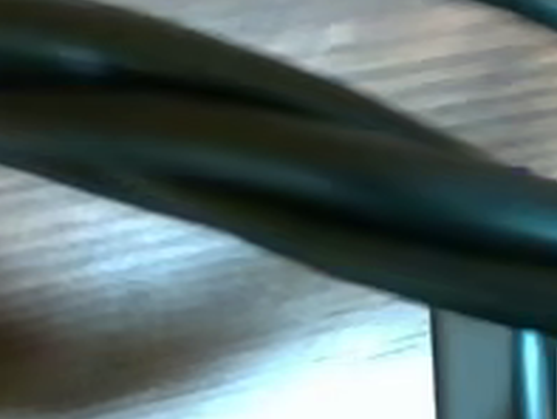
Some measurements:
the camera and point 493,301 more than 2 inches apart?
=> yes
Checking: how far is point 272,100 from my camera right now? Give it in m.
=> 0.083 meters from the camera.
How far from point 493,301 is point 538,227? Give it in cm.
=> About 0.7 centimeters apart.
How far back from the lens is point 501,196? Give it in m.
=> The camera is 0.076 meters from point 501,196.
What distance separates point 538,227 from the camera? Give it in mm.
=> The depth is 75 millimeters.
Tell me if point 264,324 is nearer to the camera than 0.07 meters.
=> no
